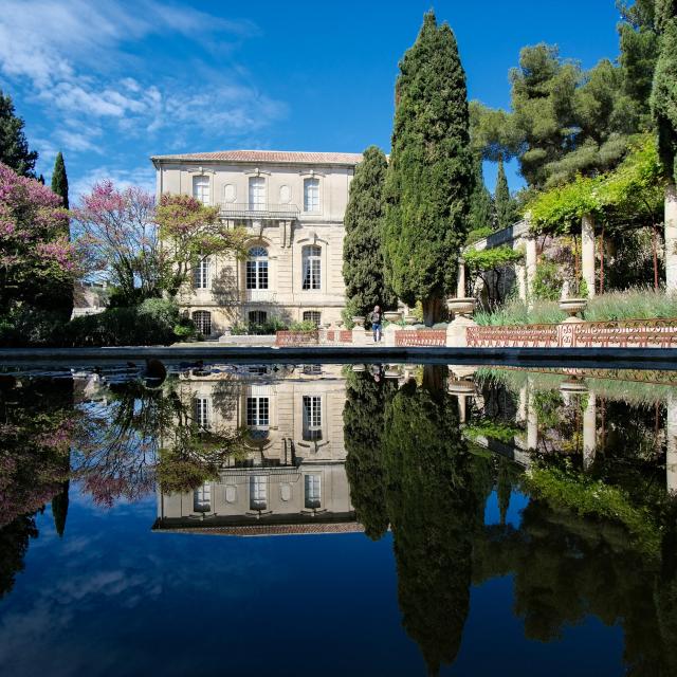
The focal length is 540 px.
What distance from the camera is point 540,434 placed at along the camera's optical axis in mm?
3438

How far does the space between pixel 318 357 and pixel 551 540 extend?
10.6m

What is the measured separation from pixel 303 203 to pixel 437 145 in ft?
45.0

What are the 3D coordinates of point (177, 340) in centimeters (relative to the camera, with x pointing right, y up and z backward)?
(-701, -7, -2325)

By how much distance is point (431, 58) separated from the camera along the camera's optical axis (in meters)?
18.0

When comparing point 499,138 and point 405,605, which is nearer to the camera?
point 405,605

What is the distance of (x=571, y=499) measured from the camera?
2027 mm

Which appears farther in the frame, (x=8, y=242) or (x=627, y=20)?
(x=627, y=20)

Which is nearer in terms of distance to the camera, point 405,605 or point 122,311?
point 405,605

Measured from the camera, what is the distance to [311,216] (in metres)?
30.6

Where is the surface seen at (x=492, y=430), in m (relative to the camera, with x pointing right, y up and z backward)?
(1.02, -0.61, -3.55)

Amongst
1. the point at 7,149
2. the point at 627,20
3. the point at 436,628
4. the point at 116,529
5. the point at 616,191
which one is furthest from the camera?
the point at 7,149

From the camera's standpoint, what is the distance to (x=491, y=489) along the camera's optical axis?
2.15 metres

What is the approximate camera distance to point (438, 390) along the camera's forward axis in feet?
18.9

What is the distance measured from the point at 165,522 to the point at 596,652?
1.34m

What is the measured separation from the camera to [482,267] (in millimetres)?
19438

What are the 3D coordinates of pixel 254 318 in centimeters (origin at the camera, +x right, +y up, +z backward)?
(-468, 109, -2980)

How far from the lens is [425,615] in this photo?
1198 millimetres

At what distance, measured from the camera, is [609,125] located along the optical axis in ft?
85.9

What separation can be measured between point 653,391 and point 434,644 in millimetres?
5288

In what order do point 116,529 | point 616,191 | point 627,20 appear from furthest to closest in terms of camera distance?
1. point 627,20
2. point 616,191
3. point 116,529

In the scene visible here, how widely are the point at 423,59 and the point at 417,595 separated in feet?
65.3

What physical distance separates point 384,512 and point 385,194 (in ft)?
62.2
